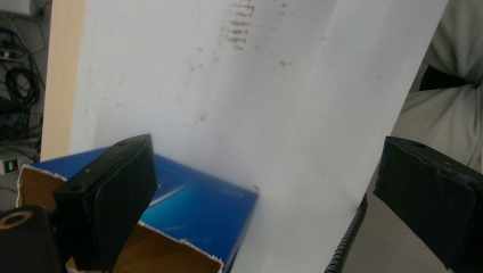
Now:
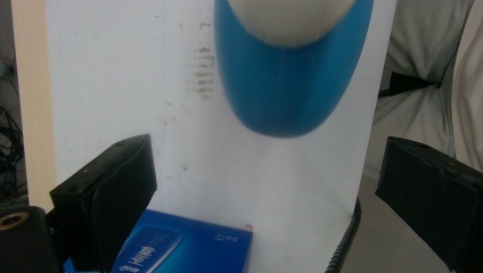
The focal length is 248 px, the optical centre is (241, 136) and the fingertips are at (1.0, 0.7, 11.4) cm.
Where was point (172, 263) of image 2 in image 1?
[176, 201]
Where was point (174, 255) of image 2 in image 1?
[179, 196]
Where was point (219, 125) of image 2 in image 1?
[246, 79]
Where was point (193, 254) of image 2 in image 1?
[197, 198]
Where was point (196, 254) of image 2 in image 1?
[201, 199]
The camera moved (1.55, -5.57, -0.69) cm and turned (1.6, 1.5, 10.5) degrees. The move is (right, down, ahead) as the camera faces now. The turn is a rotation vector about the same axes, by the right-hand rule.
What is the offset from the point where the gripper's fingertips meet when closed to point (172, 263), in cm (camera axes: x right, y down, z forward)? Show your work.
Same point in image 1: (176, 201)
Lens distortion: small
Without the rotation = (176, 201) rotated by (-1.6, -1.5, -10.5) degrees = (182, 220)
Parallax in y = 220 - 263 = -43 px
Pixels from centre = 220 - 136 = 84 px
Depth = (focal length × move down - pixels from centre × move ahead) / parallax = (248 × (-5.57) - 84 × (-0.69)) / (-43) = (-1381.36 - (-57.96)) / (-43) = -1323.4 / (-43) = 30.8 cm
Right of the camera ≈ -8.7 cm
Down from the camera ≈ 15.9 cm
Offset = (right, down, depth) - fingertips = (-8.7, 15.9, 30.8) - (1.0, 0.7, 11.4) = (-9.7, 15.2, 19.4) cm
Between the fingers? no
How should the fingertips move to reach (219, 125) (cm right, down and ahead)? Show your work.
Same point in image 1: (246, 79)
Lens distortion: small
Without the rotation = (246, 79) rotated by (-1.6, -1.5, -10.5) degrees = (230, 87)
Parallax in y = 87 - 125 = -38 px
Pixels from centre = 87 - 136 = -49 px
Depth = (focal length × move down - pixels from centre × move ahead) / parallax = (248 × (-5.57) - (-49) × (-0.69)) / (-38) = (-1381.36 - 33.81) / (-38) = -1415.17 / (-38) = 37.2 cm
Right of the camera = (x - centre x) × depth / focal length = (219 - 241) × 37.2 / 248 = -3.3 cm
Down from the camera = (y - centre y) × depth / focal length = (125 - 136) × 37.2 / 248 = -1.7 cm
Offset = (right, down, depth) - fingertips = (-3.3, -1.7, 37.2) - (1.0, 0.7, 11.4) = (-4.3, -2.4, 25.8) cm
Between the fingers? no
